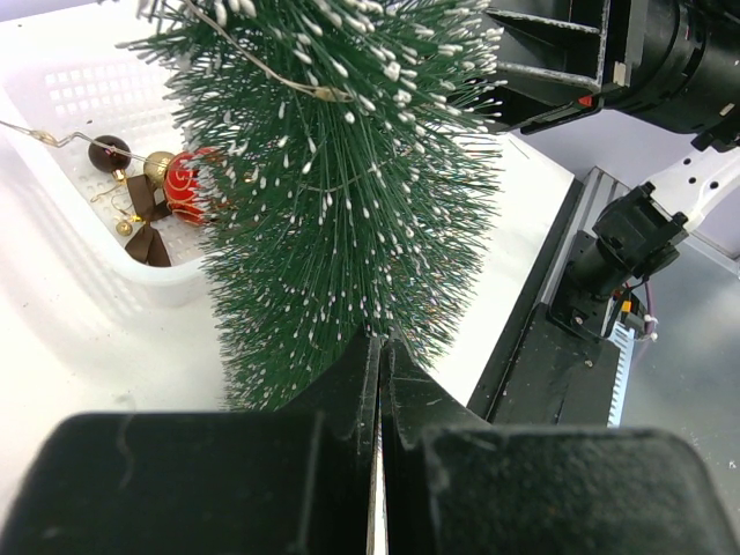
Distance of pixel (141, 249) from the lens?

40.4 cm

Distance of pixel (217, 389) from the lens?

37.3 cm

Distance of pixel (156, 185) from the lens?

43.7 cm

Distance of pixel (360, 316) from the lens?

15.6 cm

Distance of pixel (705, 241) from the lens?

75.5 cm

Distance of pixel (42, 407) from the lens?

32.4 cm

